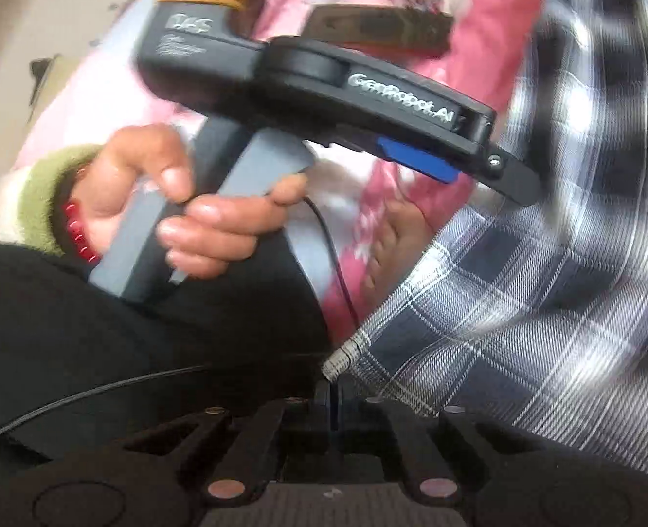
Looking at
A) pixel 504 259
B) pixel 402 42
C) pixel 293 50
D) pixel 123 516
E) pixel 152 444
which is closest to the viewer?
pixel 123 516

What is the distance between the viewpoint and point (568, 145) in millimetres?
139

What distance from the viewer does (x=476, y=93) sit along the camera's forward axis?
23.5 centimetres

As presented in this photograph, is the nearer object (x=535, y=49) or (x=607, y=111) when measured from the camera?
(x=607, y=111)

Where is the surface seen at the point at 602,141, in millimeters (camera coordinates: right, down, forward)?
(127, -61, 125)

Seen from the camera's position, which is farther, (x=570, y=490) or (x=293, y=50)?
(x=293, y=50)

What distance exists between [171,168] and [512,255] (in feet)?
0.545

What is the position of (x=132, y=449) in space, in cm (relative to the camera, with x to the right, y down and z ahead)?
(-4.2, 3.9, 6.4)

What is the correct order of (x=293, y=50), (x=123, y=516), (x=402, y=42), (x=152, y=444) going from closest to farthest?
(x=123, y=516) → (x=152, y=444) → (x=293, y=50) → (x=402, y=42)

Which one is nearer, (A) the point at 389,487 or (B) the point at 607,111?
(A) the point at 389,487

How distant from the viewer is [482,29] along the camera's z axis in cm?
24.5

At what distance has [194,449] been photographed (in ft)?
0.213

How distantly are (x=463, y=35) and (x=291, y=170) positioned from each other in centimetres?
24.0

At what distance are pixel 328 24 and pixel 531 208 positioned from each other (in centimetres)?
29.9

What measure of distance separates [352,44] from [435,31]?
85mm

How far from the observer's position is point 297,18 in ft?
1.170

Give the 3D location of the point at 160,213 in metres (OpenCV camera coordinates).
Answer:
(-0.081, -0.026, 0.167)

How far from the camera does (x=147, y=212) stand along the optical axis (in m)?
0.168

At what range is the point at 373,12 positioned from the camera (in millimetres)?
312

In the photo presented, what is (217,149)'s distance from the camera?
161mm

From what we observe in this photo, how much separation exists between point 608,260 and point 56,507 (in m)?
0.181

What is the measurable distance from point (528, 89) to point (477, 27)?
138 mm

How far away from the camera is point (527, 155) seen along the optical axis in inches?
6.52
